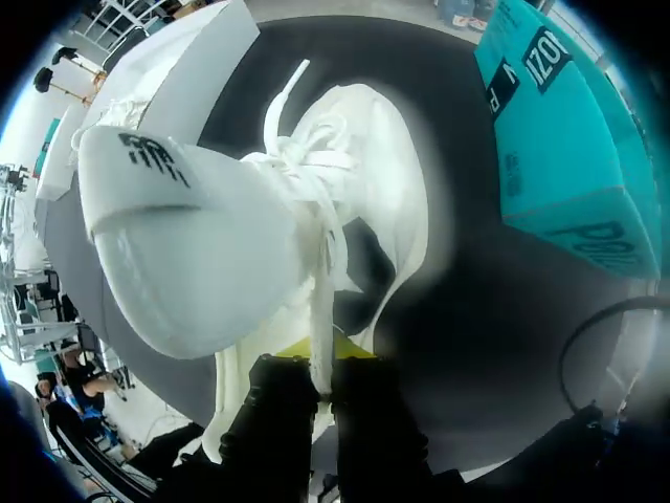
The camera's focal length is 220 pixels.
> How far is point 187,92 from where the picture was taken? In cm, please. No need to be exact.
17 centimeters
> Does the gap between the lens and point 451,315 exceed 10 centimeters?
Yes
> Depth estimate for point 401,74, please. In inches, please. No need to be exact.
8 inches
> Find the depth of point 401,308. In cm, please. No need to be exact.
19 centimeters
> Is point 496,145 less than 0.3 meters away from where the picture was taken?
Yes
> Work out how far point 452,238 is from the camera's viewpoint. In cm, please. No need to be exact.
19 centimeters
